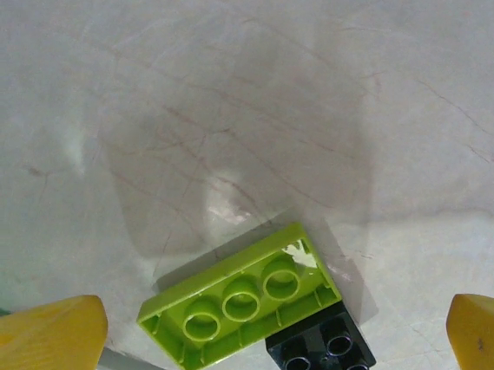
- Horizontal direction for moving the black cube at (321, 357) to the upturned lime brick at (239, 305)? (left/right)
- left
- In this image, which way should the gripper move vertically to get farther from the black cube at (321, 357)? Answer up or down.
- up
